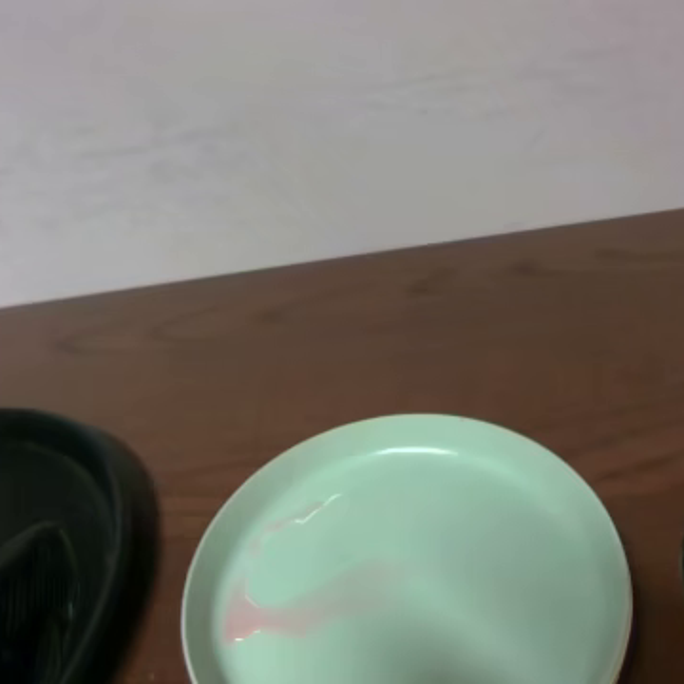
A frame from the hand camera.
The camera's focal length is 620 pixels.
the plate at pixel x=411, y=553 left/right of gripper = right
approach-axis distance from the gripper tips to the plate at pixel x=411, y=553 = 152 millimetres
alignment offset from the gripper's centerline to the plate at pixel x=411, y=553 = 23 millimetres right / 142 millimetres down
